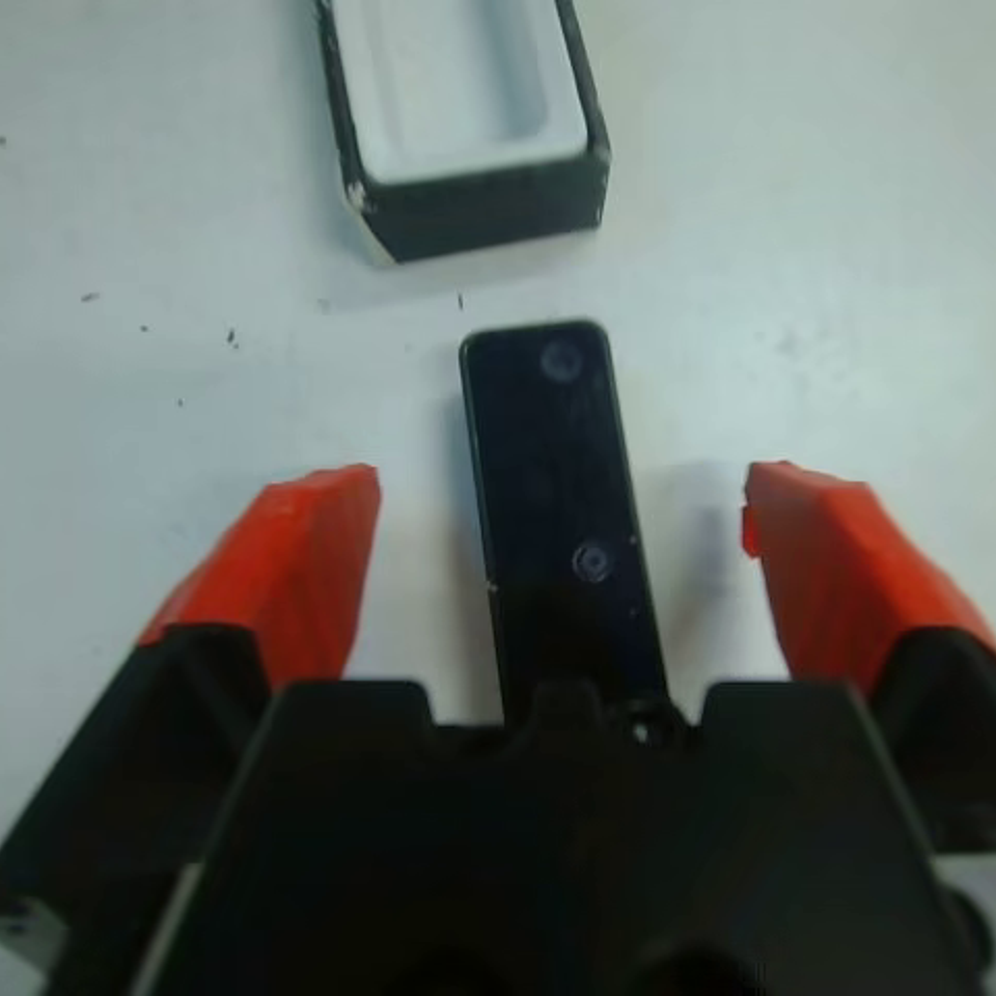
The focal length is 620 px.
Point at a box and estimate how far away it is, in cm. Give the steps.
Position in the image: (457, 117)
Opposite edges: (334, 136), (596, 93)
Span in pixels = sqrt((596 - 334)**2 + (136 - 93)**2) = 266 px
Physical span ~ 4.9 cm
Depth = focal length * physical span / span in pixels = 620 * 4.9 / 266 = 11.4 cm
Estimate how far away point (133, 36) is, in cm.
13.9
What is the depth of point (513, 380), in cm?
11.8
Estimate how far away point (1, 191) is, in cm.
13.1
